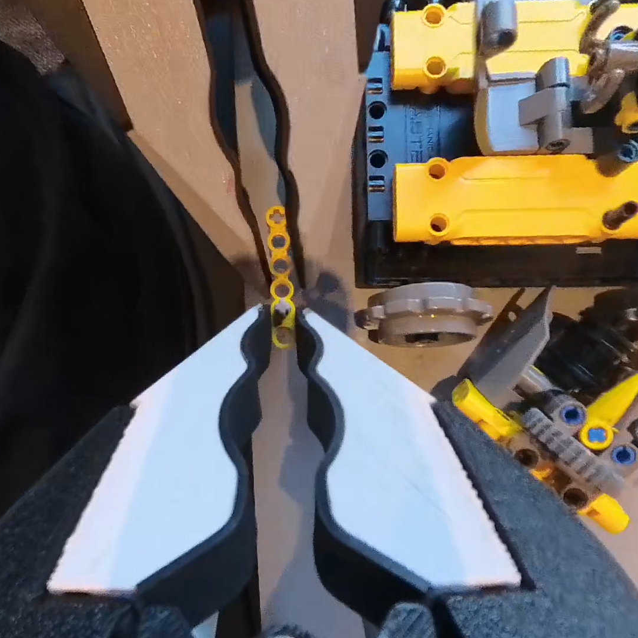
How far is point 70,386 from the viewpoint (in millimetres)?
168

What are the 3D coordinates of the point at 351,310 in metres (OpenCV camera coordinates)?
(0.011, -0.002, 0.179)

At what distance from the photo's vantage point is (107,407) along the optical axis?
0.600 ft

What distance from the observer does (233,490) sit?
0.074 m

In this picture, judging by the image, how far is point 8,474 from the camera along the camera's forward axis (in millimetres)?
148

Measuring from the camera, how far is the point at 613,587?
0.063 meters

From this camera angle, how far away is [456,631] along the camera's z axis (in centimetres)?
5.7

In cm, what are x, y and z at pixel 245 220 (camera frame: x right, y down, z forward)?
(-2.2, -2.7, 13.9)

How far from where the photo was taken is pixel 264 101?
19.5 centimetres

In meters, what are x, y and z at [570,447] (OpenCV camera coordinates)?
(0.062, 0.033, 0.120)

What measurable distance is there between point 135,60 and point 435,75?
3.38 inches

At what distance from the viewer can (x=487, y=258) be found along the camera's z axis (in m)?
0.157

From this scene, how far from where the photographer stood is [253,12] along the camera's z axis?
120 millimetres
